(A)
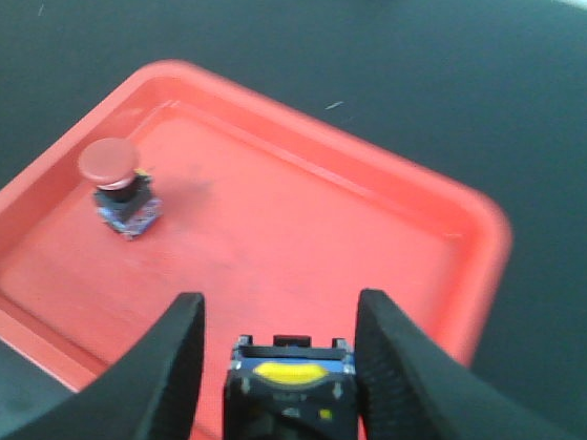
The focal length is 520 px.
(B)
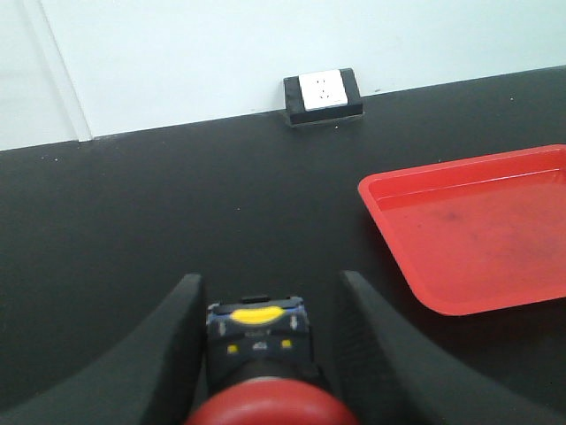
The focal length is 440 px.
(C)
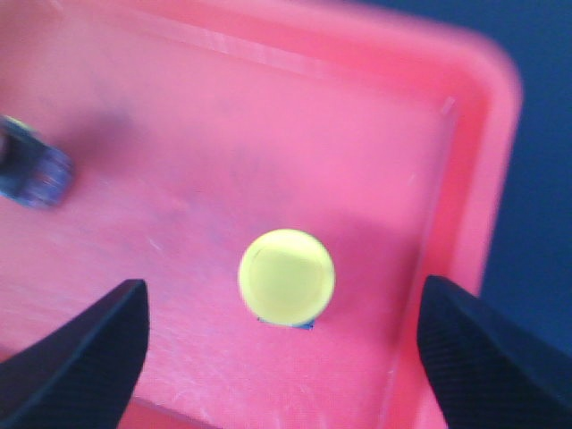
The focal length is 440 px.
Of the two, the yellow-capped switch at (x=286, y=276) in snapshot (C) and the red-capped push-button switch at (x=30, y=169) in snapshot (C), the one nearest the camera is the yellow-capped switch.
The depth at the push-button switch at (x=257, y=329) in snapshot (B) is 10.5 centimeters.
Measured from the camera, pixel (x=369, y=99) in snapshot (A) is 49.6 centimeters away.
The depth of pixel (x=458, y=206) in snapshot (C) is 24.8 centimeters.
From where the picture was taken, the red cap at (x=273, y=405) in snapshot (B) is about 7.9 centimeters away.
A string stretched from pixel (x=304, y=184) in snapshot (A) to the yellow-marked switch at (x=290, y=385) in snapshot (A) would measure 33.4 centimeters.
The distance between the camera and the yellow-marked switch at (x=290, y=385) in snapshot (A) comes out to 10.4 centimeters.
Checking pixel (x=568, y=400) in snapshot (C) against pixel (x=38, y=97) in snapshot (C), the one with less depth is pixel (x=568, y=400) in snapshot (C).
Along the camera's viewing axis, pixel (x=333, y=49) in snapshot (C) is 27.7 centimeters out.
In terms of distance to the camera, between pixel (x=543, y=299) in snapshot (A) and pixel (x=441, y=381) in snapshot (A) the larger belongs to pixel (x=543, y=299) in snapshot (A).
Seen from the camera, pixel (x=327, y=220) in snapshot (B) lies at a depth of 60.3 centimeters.
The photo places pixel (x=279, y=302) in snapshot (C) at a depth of 18.6 centimeters.
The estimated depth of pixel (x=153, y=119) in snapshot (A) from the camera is 46.2 centimeters.
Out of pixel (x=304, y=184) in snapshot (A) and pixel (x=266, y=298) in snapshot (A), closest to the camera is pixel (x=266, y=298) in snapshot (A).
